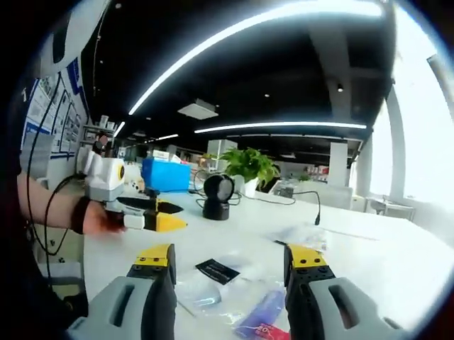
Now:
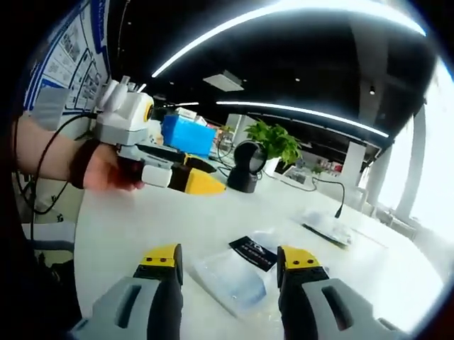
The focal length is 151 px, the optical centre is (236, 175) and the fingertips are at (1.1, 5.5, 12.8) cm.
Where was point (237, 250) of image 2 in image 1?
[202, 270]
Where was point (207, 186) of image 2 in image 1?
[172, 225]
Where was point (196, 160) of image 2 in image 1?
[165, 203]
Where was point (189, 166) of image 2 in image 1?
[157, 210]
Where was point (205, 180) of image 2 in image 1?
[169, 220]
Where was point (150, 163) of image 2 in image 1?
[128, 213]
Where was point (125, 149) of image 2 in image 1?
[109, 204]
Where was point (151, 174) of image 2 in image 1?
[130, 221]
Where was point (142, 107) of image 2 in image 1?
[115, 170]
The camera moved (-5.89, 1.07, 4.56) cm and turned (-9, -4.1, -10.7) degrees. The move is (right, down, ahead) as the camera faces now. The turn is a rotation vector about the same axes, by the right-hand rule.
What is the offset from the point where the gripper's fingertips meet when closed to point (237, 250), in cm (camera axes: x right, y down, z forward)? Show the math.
Match in image 1: (202, 270)
Lens distortion: too large to triangulate
Depth ≈ 15.3 cm
Right of the camera ≈ 0.2 cm
Down from the camera ≈ 8.5 cm
From the fingertips = (right, down, depth) - fingertips = (0.2, 8.5, 15.3) - (1.1, 5.5, 12.8) = (-0.9, 3.0, 2.5) cm
Between the fingers? no
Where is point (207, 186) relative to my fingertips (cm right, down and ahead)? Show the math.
Match in image 1: (172, 225)
Lens distortion: too large to triangulate
Depth ≈ 17.6 cm
Right of the camera = (x - centre x) × depth / focal length = (207 - 236) × 17.6 / 151 = -3.4 cm
Down from the camera = (y - centre y) × depth / focal length = (186 - 175) × 17.6 / 151 = 1.3 cm
From the fingertips = (right, down, depth) - fingertips = (-3.4, 1.3, 17.6) - (1.1, 5.5, 12.8) = (-4.5, -4.2, 4.8) cm
Between the fingers? no
